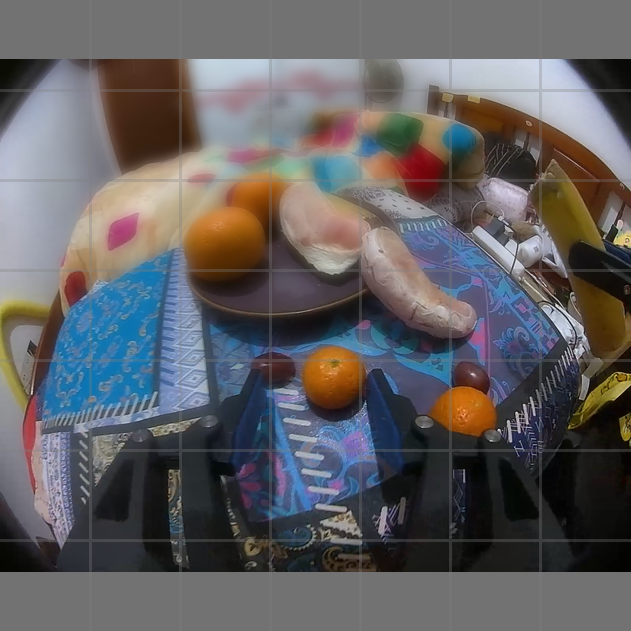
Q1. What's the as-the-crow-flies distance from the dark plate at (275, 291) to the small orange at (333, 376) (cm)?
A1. The real-world distance between the dark plate at (275, 291) and the small orange at (333, 376) is approximately 9.0 centimetres.

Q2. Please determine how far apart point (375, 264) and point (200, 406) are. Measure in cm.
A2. A string stretched from point (375, 264) to point (200, 406) would measure 13.7 centimetres.

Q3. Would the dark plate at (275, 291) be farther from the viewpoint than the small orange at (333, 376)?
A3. yes

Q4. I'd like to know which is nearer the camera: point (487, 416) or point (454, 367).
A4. Of point (487, 416) and point (454, 367), the camera is closer to point (487, 416).

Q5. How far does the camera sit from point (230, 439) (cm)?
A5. Relative to the camera, point (230, 439) sits at a depth of 6.9 centimetres.

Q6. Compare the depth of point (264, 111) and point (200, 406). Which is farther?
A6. Of point (264, 111) and point (200, 406), the one with the larger depth is point (264, 111).

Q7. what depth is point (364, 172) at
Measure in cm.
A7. Point (364, 172) sits 48.4 centimetres from the camera.

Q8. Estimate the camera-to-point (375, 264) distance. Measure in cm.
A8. Point (375, 264) sits 13.5 centimetres from the camera.

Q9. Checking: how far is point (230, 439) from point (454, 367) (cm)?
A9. Straight-line distance, point (230, 439) to point (454, 367): 13.6 centimetres.

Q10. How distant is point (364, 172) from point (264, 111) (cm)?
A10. The distance from point (264, 111) to point (364, 172) is 131.0 centimetres.

